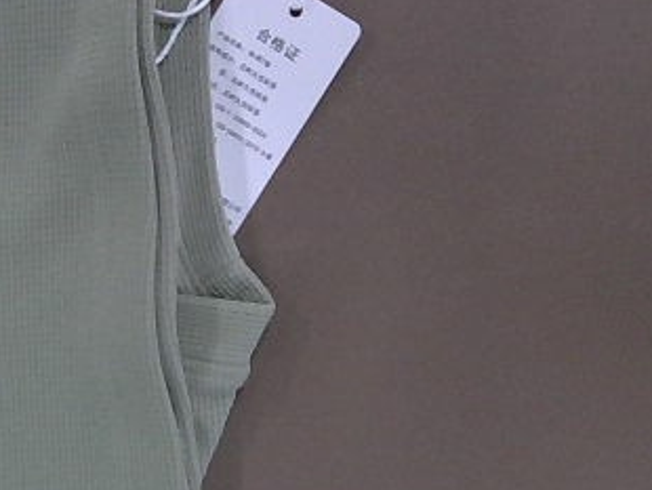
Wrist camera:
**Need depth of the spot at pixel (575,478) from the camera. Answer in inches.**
11.9 in

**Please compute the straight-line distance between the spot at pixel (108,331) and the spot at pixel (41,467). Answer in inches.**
1.8 in

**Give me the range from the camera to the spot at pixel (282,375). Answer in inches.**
11.7 in

